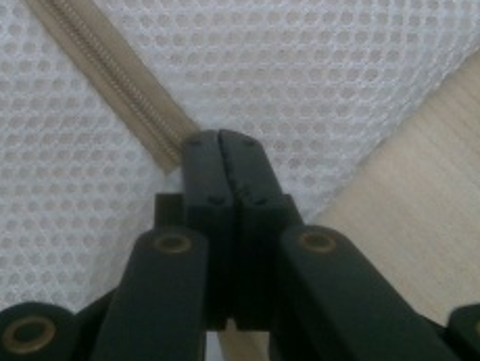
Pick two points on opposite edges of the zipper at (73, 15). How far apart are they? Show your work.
True span ≈ 1.4 cm
Edges: (51, 34), (93, 0)
Span in pixels = sqrt((93 - 51)^2 + (34 - 0)^2) = 54 px
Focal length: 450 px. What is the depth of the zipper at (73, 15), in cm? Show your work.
Distance from the camera = focal length * true span / span in pixels = 450 * 1.4 / 54 = 11.7 cm
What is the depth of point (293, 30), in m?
0.104
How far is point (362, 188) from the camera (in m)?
0.106
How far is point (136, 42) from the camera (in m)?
0.109
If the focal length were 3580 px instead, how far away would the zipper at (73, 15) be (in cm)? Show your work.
Distance from the camera = focal length * true span / span in pixels = 3580 * 1.4 / 54 = 92.8 cm
